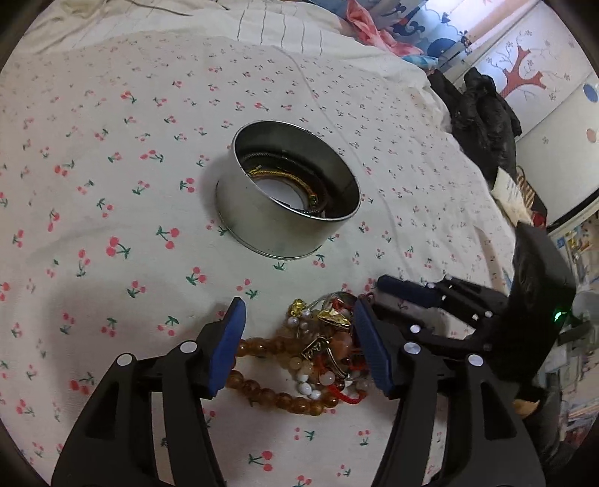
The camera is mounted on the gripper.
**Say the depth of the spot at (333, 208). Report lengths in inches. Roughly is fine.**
Depth: 7 inches.

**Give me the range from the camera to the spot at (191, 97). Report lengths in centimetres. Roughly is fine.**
19 centimetres, roughly.

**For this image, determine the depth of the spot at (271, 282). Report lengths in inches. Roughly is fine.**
I'd say 6 inches.

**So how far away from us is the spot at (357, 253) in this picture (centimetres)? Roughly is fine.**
Estimated at 20 centimetres.

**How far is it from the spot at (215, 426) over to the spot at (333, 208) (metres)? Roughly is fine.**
It comes to 0.17 metres.

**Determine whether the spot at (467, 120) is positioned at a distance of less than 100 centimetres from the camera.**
yep

